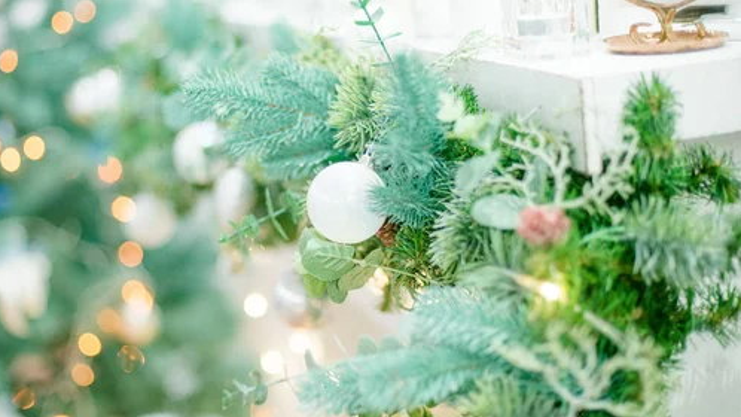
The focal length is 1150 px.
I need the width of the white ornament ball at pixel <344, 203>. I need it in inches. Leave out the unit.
2.5
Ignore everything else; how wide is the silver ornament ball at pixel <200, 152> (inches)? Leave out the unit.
2.7
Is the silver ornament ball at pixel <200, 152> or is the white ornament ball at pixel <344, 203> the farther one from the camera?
silver ornament ball
